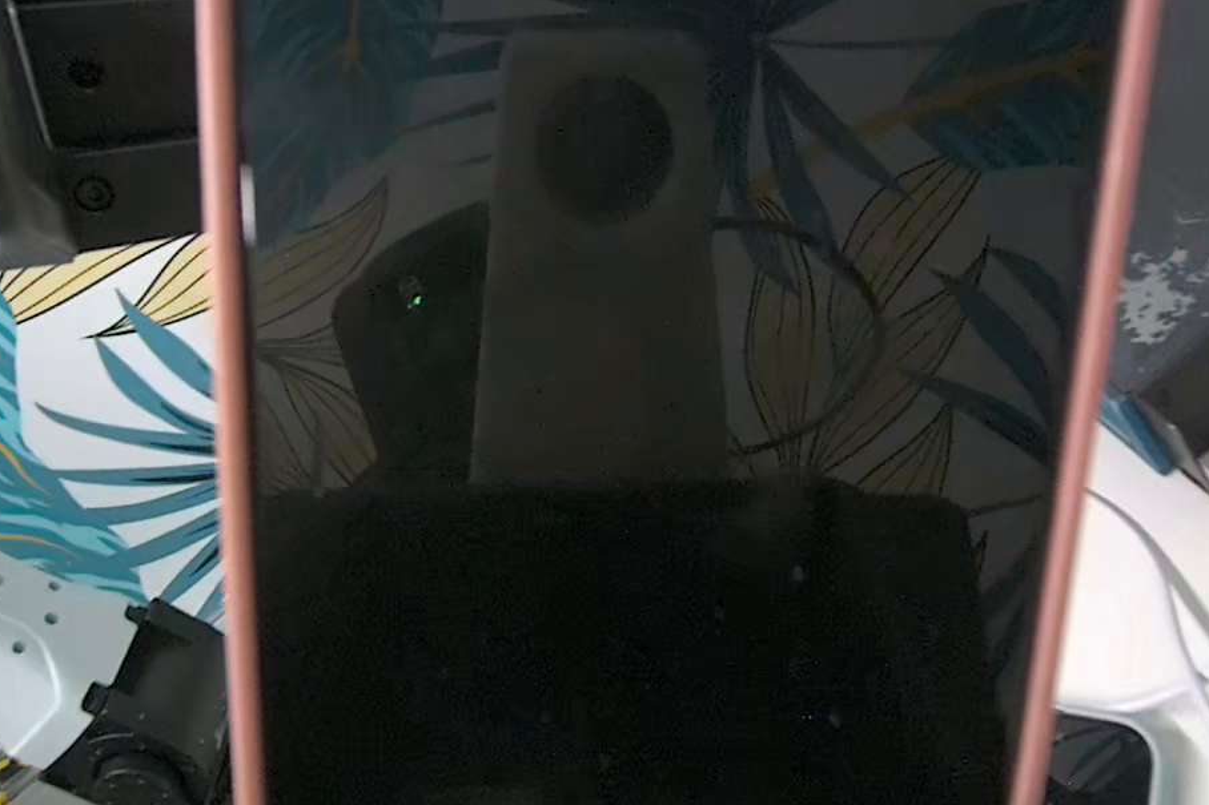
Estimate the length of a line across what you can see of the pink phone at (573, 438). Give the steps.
Actual span ≈ 7.4 cm
Edge pixels: (219, 436), (1091, 443)
Span in pixels = √((1091 - 219)² + (443 - 436)²) = 872 px
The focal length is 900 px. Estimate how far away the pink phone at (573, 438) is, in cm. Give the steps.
Distance = focal length · actual span / span in pixels = 900 · 7.4 / 872 = 7.6 cm
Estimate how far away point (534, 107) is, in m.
0.070
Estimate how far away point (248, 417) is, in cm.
7.3
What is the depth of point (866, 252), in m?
0.075
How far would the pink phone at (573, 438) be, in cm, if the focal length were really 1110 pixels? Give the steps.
Distance = focal length · actual span / span in pixels = 1110 · 7.4 / 872 = 9.4 cm
